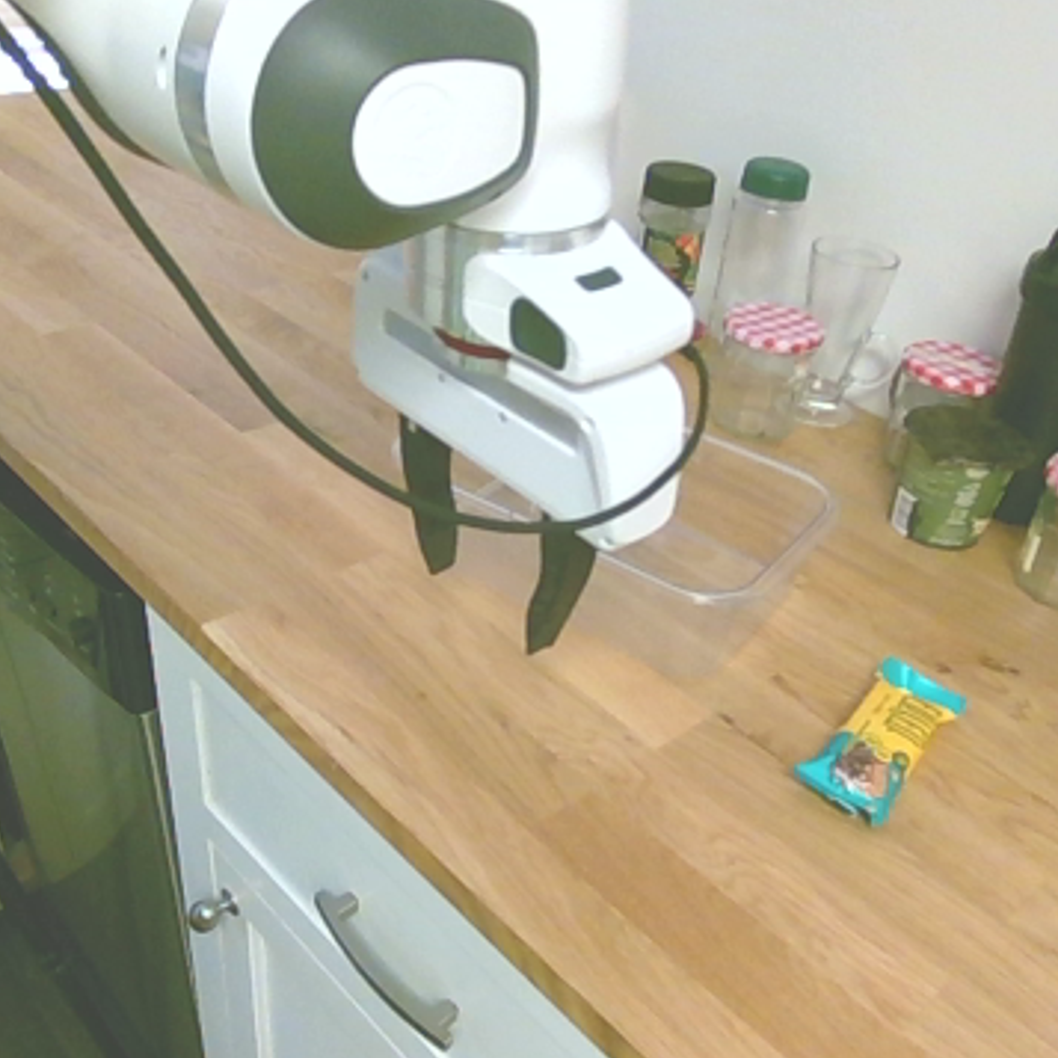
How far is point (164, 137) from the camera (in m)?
0.413
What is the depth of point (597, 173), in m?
0.458
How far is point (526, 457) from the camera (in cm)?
52.0
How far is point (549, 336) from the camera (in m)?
0.453
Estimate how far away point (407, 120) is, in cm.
36.6
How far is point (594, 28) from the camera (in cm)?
41.5
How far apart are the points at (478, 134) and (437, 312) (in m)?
0.107
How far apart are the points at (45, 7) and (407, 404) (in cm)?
23.1
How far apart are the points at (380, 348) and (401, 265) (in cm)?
4.9
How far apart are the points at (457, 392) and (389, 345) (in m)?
0.054
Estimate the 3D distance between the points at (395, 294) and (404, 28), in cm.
19.8
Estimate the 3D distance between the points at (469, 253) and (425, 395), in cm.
11.2
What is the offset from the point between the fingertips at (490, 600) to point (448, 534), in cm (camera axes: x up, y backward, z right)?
3.6, -1.1, -2.3
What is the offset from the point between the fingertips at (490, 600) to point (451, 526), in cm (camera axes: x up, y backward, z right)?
4.1, -0.9, -2.1
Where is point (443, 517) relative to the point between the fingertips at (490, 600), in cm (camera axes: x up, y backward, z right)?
4.5, 0.0, -2.6
